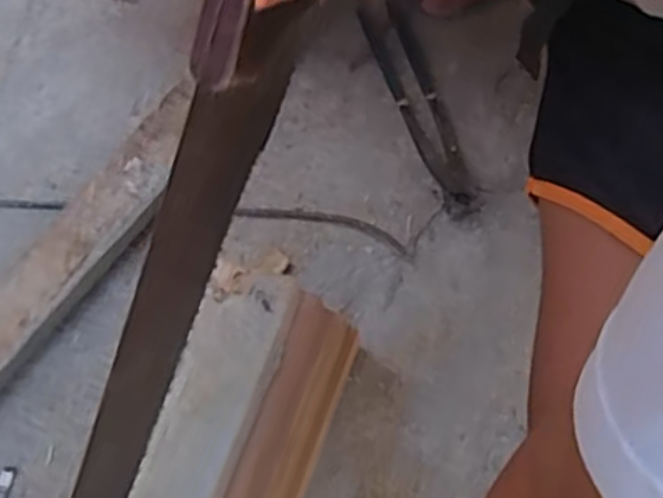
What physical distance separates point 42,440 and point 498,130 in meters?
0.47

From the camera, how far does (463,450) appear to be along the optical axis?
0.68 m

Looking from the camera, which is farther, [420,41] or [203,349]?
[420,41]

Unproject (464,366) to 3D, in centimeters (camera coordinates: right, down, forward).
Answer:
(11.4, 9.7, 69.6)

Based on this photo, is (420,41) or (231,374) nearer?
(231,374)

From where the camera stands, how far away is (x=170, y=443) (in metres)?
0.43

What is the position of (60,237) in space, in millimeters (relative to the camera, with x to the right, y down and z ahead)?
(-222, -12, 700)

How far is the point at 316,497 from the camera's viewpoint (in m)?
0.68

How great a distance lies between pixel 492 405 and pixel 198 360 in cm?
32.4

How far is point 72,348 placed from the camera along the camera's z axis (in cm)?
71.1

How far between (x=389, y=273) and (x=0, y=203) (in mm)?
347

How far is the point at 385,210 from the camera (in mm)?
730

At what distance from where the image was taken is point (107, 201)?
0.70m

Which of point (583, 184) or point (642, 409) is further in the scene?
point (583, 184)

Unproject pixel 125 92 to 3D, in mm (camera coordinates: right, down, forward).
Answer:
(-189, -147, 767)

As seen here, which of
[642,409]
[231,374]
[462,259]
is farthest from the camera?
[462,259]

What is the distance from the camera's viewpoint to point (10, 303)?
0.68 meters

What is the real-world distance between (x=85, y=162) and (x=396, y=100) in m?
0.29

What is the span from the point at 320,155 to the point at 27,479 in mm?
354

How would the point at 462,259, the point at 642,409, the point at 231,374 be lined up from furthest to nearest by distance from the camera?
the point at 462,259 → the point at 231,374 → the point at 642,409

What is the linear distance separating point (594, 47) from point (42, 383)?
1.681 feet

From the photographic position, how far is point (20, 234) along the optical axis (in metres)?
0.73

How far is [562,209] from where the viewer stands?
475 millimetres
